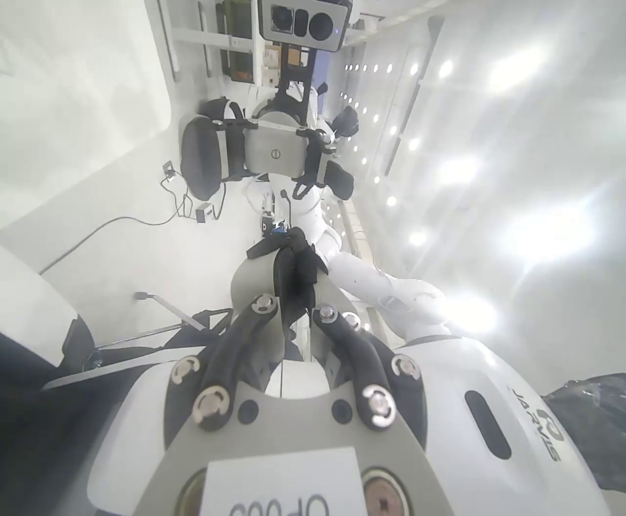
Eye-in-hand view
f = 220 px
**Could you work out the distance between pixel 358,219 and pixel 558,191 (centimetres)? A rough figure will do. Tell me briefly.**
403 cm

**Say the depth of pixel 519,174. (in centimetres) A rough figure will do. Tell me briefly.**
It's roughly 351 cm from the lens.

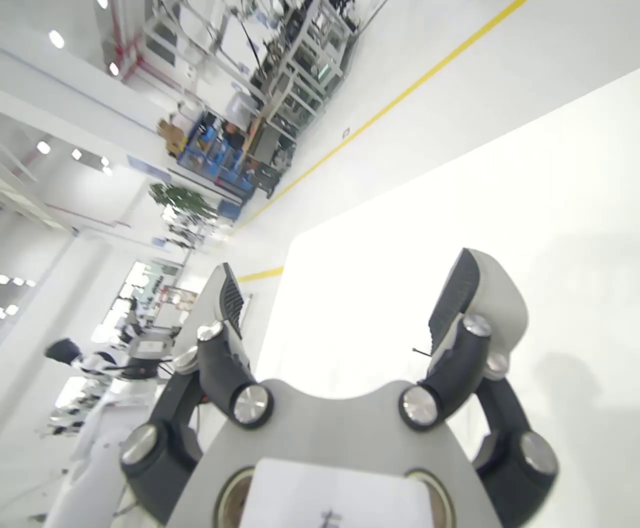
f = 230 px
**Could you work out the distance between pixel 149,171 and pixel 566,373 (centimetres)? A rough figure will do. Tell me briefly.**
599 cm

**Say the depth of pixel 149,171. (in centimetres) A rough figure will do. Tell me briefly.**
It's roughly 440 cm from the lens.

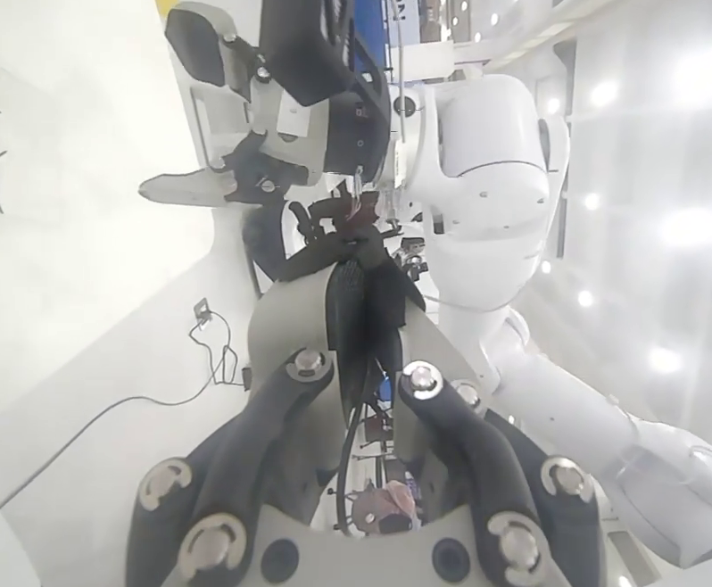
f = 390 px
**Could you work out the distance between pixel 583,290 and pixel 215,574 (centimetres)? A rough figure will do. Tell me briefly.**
648 cm

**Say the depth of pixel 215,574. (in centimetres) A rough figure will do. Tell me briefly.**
It's roughly 6 cm from the lens.

